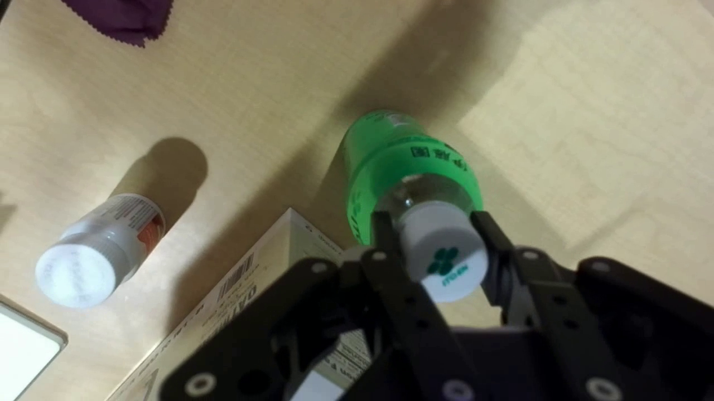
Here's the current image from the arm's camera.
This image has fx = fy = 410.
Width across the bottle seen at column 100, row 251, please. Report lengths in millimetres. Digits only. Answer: 49
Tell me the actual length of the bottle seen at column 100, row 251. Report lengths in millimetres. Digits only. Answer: 97
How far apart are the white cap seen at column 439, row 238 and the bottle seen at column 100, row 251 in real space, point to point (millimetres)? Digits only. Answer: 216
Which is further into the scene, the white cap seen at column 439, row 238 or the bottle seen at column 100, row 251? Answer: bottle
